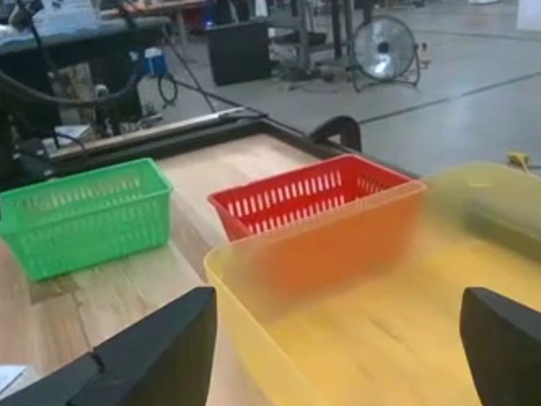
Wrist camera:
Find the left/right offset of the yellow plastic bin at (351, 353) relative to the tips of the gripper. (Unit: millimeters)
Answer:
right by 28 mm
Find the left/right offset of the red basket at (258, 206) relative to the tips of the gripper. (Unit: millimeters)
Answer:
left by 40 mm
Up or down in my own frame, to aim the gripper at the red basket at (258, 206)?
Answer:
down
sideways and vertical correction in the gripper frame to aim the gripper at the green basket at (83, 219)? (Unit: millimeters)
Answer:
left by 192 mm; down by 109 mm
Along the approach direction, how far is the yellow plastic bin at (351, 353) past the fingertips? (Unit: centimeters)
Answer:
19 cm
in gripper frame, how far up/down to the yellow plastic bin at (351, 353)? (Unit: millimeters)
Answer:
down by 148 mm
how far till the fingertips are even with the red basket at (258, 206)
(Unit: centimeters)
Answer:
35 cm
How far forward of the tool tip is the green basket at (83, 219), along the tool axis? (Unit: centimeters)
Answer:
34 cm
